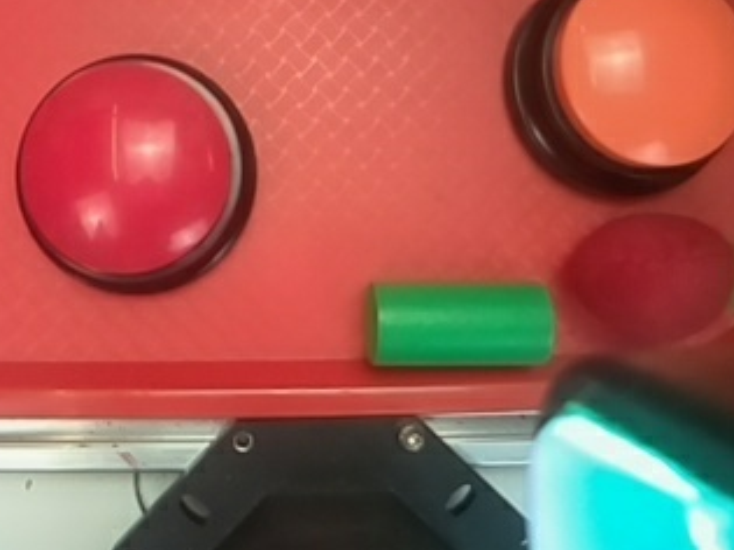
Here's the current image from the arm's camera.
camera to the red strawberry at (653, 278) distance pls 27.3 centimeters
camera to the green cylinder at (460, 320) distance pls 26.9 centimeters
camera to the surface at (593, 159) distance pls 27.7 centimeters
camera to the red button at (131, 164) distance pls 24.5 centimeters
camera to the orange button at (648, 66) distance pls 26.8 centimeters
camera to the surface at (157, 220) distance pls 25.0 centimeters
